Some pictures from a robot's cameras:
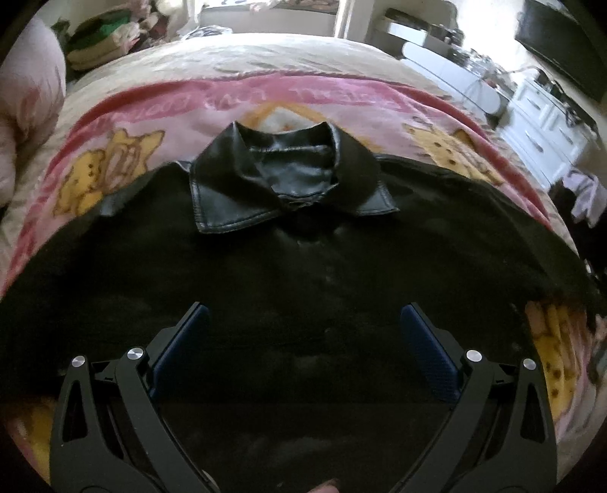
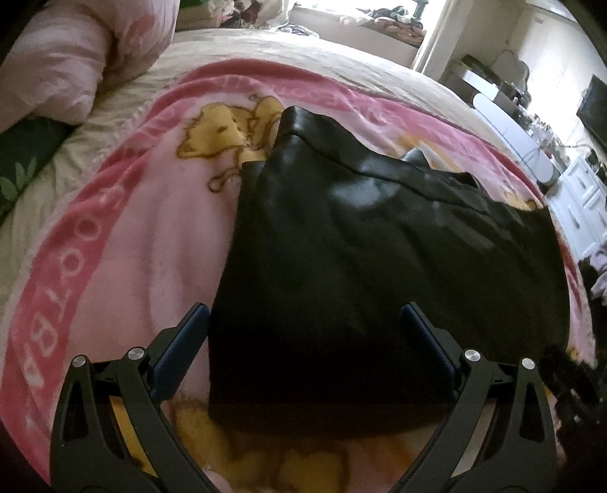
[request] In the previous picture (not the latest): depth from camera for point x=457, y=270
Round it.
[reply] 19 centimetres
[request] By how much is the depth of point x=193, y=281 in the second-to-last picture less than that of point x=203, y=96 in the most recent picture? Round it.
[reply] 15 centimetres
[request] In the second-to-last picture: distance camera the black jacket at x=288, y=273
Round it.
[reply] 18 centimetres
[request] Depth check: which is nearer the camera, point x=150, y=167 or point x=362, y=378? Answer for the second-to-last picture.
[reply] point x=362, y=378
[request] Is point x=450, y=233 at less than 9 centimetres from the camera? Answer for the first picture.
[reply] no
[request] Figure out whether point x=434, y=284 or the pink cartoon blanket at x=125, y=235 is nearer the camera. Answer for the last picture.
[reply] point x=434, y=284
